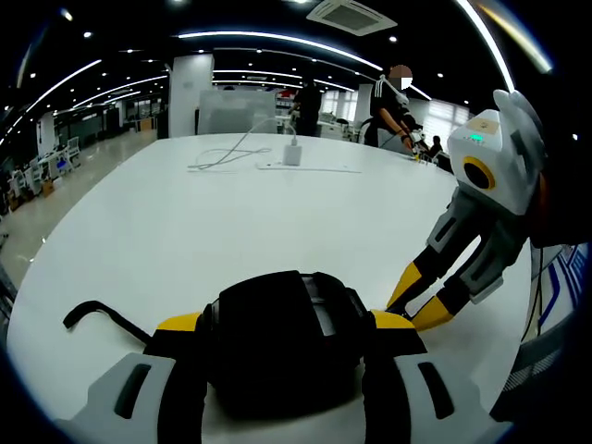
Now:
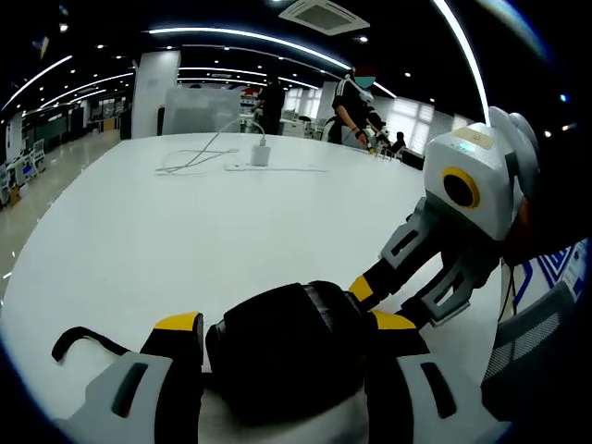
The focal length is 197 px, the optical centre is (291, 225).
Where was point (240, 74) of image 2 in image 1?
[275, 76]
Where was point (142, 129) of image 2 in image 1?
[180, 129]
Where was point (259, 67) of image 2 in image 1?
[293, 69]
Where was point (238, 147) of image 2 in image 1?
[270, 147]
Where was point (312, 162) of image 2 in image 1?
[346, 163]
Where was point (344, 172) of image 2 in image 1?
[378, 174]
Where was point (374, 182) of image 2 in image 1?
[408, 185]
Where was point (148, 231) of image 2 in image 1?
[174, 223]
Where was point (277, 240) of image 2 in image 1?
[301, 237]
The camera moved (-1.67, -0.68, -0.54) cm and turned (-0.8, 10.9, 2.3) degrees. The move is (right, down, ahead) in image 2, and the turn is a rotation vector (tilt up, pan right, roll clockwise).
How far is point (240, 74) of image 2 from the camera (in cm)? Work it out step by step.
Match in image 1: (275, 76)
Lens distortion: too large to triangulate
Depth ≈ 449.6 cm
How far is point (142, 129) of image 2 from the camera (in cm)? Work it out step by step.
Match in image 1: (180, 129)
Lens distortion: too large to triangulate
Depth ≈ 315.3 cm
